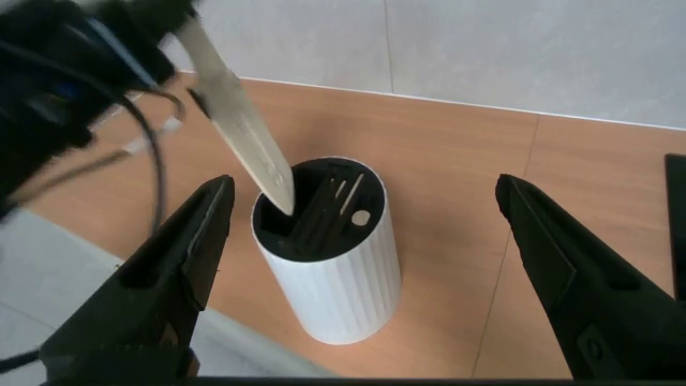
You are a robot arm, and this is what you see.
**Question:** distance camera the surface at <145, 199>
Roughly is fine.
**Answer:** About 0.78 m from the camera.

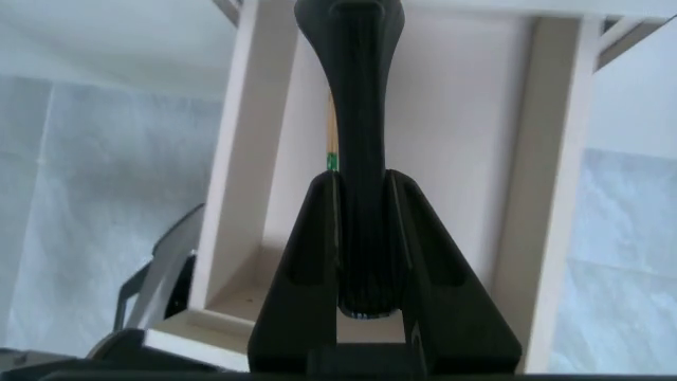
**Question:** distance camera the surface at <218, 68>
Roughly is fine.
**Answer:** About 0.59 m from the camera.

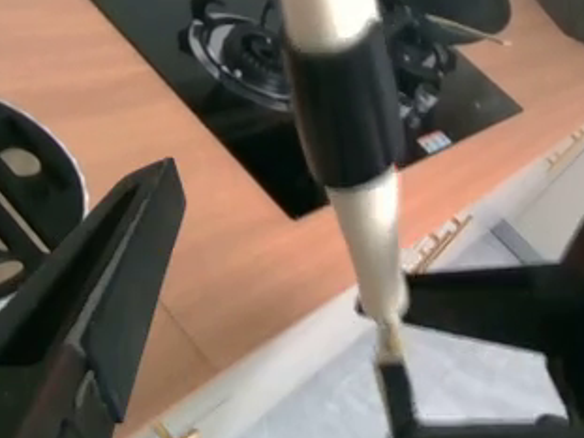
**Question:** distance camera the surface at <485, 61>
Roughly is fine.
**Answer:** About 1.29 m from the camera.

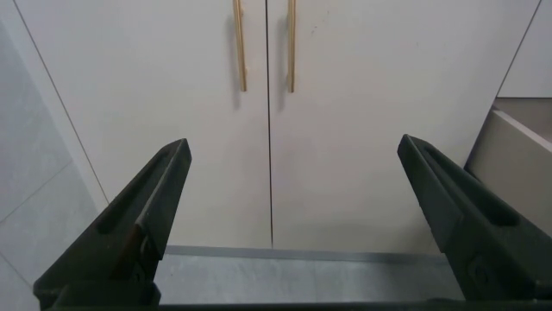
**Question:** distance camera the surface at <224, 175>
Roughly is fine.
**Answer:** About 0.63 m from the camera.

